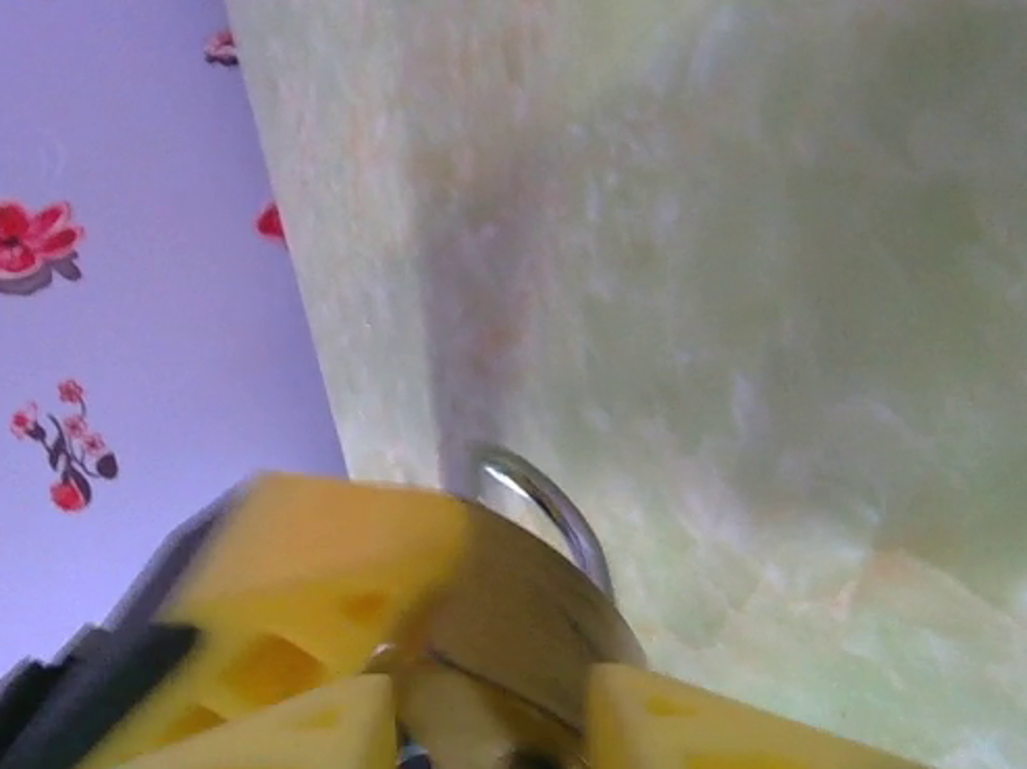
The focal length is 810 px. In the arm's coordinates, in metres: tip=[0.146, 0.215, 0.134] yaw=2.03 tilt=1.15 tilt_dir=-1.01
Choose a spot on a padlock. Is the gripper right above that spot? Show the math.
Padlock: pixel (535, 595)
Where the gripper would land: (490, 707)
Gap right in the picture ≈ -0.016 m (measured in the arm's xy plane; from this camera angle, the point appears right of the landing spot)
Gap up in the picture ≈ -0.002 m
Picture right, in the arm's axes = (cos(yaw), sin(yaw)) = (cos(2.03), sin(2.03)) = (-0.443, 0.896)
Picture up, in the arm's axes = (-sin(yaw), cos(yaw)) = (-0.896, -0.443)
Move = gap right × picture right + gap up × picture up = -0.016 × (-0.443, 0.896) + (-0.002) × (-0.896, -0.443) = (0.009, -0.013) m
Target = tip + move = (0.146, 0.215) + (0.009, -0.013) = (0.155, 0.202) m
Length of the move = √(0.009² + (-0.013)²) = 0.016 m
Lined up (within 0.02 m)? 0.016 < 0.02, so yes
